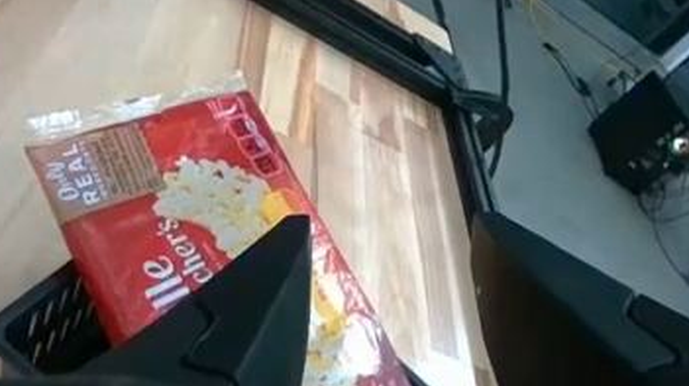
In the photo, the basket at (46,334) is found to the left of the gripper.
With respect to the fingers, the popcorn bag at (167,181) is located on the left.
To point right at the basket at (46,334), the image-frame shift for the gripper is down.
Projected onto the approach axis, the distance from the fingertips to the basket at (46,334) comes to 82 millimeters.
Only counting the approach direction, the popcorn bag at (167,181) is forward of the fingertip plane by 122 millimeters.
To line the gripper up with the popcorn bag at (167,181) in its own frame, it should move 78 millimeters to the left and 41 millimeters down.
